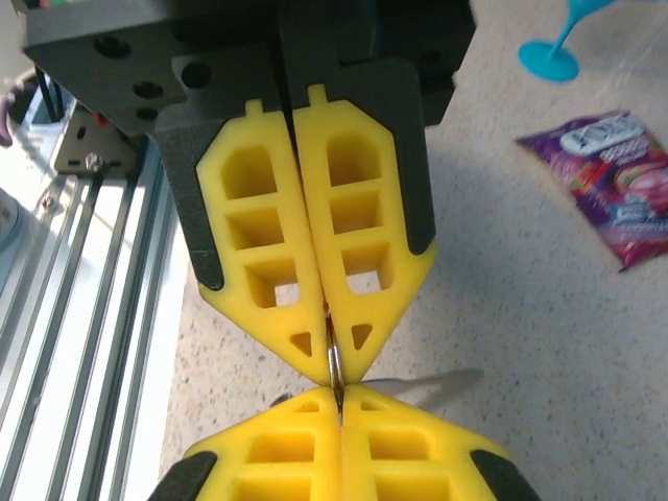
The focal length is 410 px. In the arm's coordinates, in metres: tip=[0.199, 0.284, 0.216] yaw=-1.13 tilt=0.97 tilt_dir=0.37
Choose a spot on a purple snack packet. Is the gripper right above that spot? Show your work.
Purple snack packet: at (606, 157)
Going straight down, the gripper lands at: (308, 454)
Error right in the image ≈ 0.270 m
Error up in the image ≈ 0.250 m
Image right, in the arm's axes = (cos(yaw), sin(yaw)) = (cos(-1.13), sin(-1.13)) = (0.427, -0.904)
Image up, in the arm's axes = (-sin(yaw), cos(yaw)) = (0.904, 0.427)
Move = error right × image right + error up × image up = 0.270 × (0.427, -0.904) + 0.250 × (0.904, 0.427) = (0.341, -0.137) m
New position = tip + move = (0.199, 0.284) + (0.341, -0.137) = (0.540, 0.147) m
Distance to move = √(0.341² + (-0.137)²) = 0.367 m
Lined up (within 0.02 m)? 0.367 ≥ 0.02, so no
